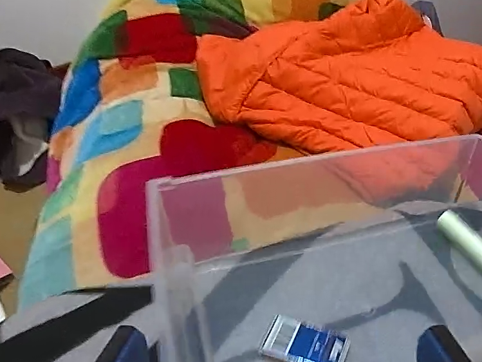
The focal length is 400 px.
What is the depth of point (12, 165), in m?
0.736
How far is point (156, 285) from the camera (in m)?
0.180
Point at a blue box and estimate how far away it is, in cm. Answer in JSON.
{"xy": [304, 346], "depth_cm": 22.8}
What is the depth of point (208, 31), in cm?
71.1
